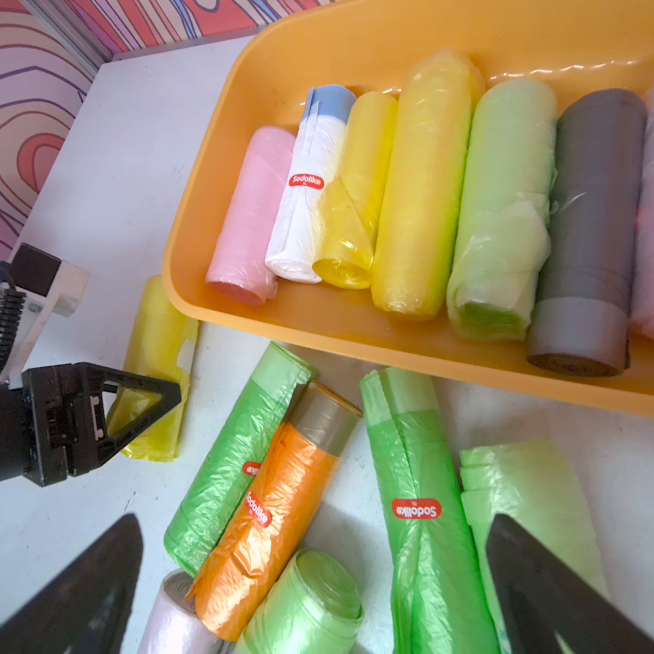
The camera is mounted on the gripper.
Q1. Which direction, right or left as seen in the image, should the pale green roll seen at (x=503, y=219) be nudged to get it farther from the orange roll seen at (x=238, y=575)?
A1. right

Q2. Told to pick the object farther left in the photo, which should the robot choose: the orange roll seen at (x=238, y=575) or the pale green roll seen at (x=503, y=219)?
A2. the orange roll

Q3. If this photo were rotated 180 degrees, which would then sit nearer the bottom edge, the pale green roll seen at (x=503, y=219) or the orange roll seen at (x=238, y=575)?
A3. the pale green roll

